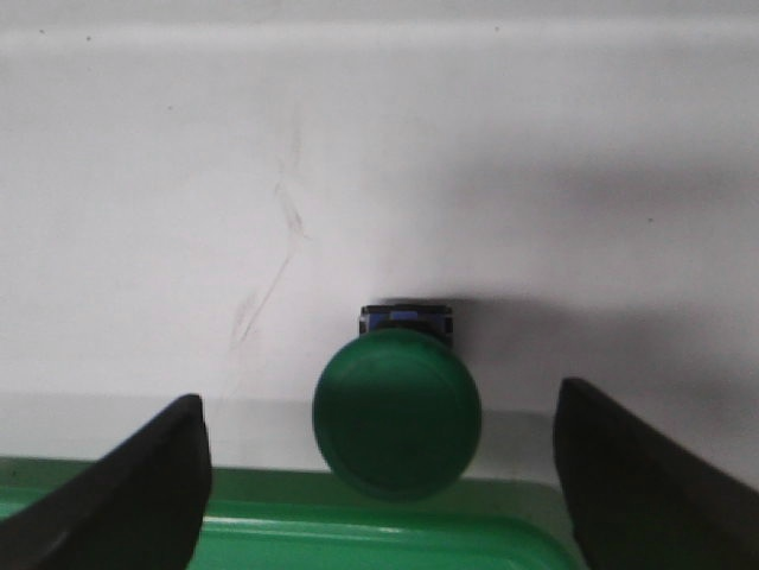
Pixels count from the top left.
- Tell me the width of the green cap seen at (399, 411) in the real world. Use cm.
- I'd put it at 3.9cm.
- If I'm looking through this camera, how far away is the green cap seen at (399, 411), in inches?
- 5.2in.
